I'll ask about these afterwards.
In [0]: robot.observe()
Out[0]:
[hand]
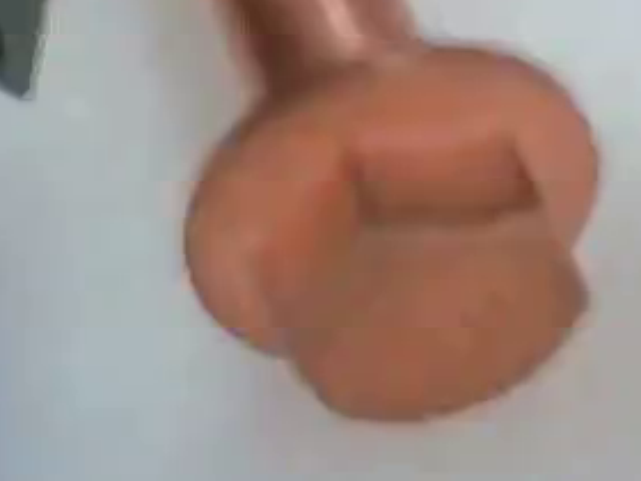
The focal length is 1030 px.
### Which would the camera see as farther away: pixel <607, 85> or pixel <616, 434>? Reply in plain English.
Pixel <616, 434> is further.

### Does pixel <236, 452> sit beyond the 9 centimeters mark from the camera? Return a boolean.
true

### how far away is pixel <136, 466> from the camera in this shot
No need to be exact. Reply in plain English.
The camera is 15 centimeters from pixel <136, 466>.

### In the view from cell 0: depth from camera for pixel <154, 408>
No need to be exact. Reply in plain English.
Roughly 15 centimeters from the viewpoint.

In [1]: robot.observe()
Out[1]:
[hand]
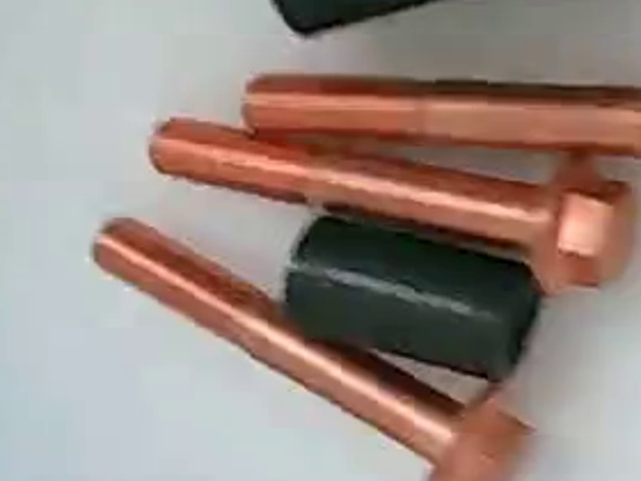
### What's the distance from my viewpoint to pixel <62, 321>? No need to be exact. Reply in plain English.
Its depth is about 30 centimeters.

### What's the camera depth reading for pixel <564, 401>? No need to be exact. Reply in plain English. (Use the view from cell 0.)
Its depth is about 16 centimeters.

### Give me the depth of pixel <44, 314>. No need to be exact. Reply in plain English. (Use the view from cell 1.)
30 centimeters from the camera.

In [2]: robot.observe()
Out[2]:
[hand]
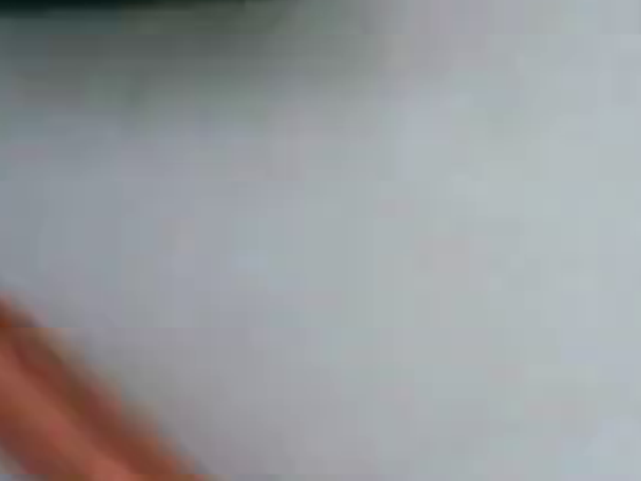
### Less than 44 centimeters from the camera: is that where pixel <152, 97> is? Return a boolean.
true

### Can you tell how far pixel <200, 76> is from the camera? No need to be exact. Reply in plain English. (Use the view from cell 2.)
About 18 centimeters from the camera.

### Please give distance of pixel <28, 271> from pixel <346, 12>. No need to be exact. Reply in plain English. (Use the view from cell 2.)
It's about 7 centimeters.

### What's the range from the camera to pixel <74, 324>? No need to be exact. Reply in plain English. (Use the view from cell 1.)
Pixel <74, 324> sits about 30 centimeters away.

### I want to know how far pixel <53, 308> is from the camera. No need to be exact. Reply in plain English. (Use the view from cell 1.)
Its depth is about 30 centimeters.

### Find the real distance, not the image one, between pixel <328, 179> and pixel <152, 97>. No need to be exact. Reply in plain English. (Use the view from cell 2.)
Approximately 3 centimeters.

